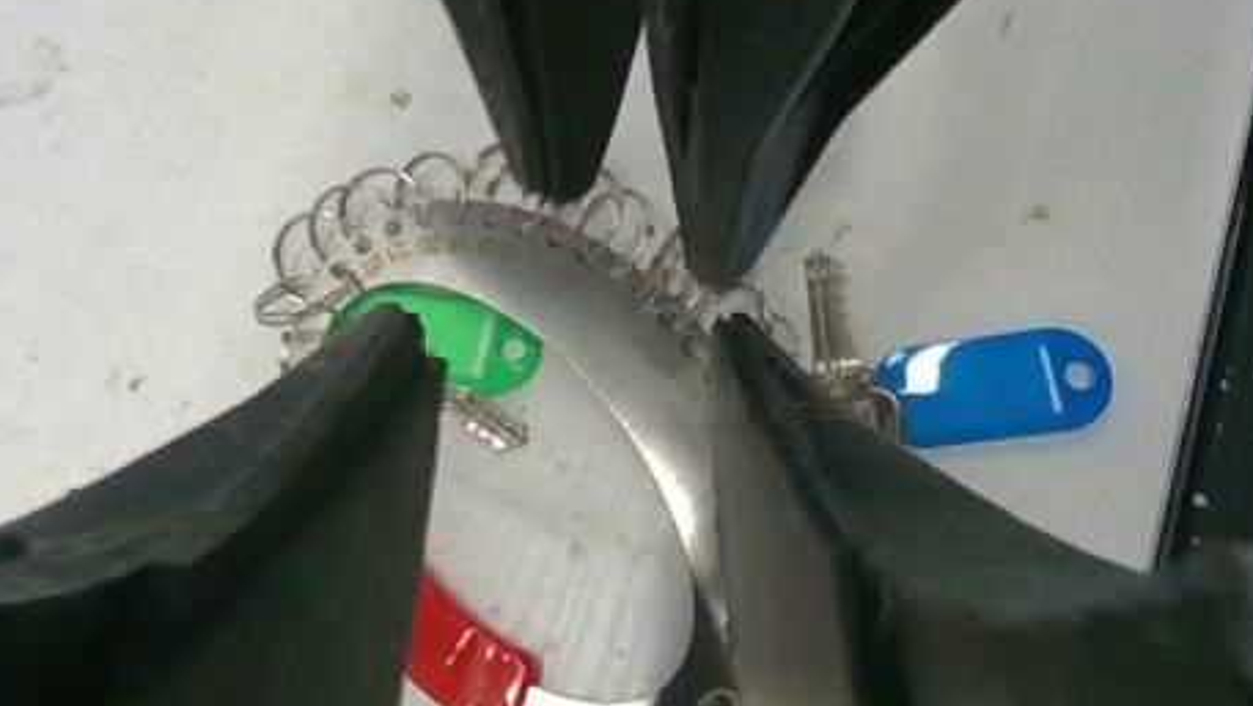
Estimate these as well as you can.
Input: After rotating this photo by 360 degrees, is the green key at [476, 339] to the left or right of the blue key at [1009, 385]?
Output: left
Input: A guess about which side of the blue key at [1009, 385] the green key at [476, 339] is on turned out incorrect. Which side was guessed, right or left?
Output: right
